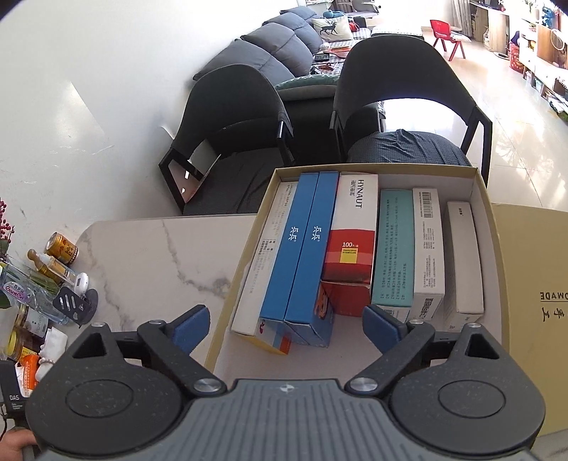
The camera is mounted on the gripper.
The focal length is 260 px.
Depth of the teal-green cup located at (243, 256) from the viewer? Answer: I can't spot any teal-green cup.
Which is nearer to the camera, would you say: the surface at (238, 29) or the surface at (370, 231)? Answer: the surface at (370, 231)
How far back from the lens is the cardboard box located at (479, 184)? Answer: 23.0 cm
